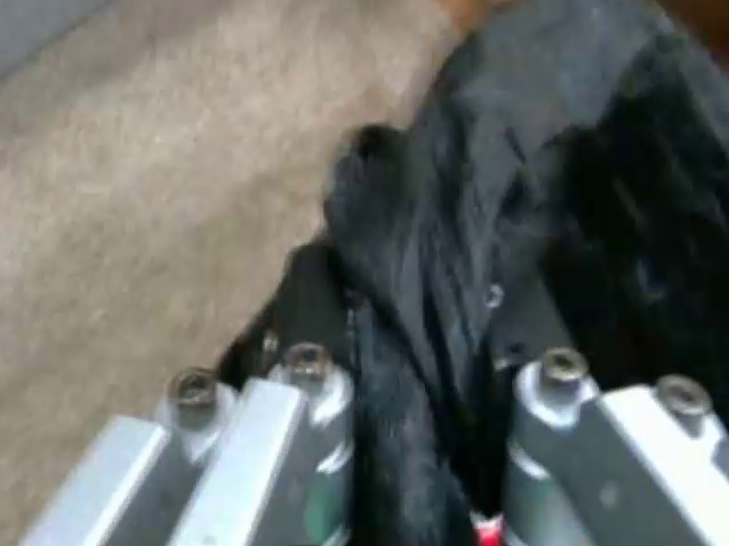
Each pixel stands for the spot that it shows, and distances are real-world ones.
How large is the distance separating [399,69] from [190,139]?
282 millimetres

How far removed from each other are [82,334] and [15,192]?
3.76 inches

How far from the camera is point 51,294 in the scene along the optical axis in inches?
14.59

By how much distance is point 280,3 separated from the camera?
0.607 meters

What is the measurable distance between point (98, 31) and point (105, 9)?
0.88 inches

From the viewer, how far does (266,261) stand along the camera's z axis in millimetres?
460

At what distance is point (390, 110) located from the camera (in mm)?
621

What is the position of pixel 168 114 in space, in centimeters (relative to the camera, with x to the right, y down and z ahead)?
(-17.0, -10.3, 47.6)

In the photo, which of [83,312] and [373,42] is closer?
[83,312]

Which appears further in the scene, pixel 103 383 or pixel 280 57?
pixel 280 57

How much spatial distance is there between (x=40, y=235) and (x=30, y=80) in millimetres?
109

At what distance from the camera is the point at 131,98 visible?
1.527ft

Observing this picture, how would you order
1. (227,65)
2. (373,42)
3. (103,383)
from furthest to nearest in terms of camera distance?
(373,42), (227,65), (103,383)

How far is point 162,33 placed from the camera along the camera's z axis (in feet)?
1.676

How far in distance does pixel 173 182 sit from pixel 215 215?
0.129 feet

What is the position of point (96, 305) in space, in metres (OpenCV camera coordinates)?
(-0.185, 0.016, 0.381)

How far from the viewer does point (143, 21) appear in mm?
506

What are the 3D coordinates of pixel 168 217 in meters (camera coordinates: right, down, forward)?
(-0.154, -0.033, 0.435)

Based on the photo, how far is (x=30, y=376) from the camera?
345 millimetres

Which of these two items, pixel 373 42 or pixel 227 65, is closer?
pixel 227 65

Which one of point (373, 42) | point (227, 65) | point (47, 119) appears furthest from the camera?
point (373, 42)

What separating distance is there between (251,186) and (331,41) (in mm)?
204

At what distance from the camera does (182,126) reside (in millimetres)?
478
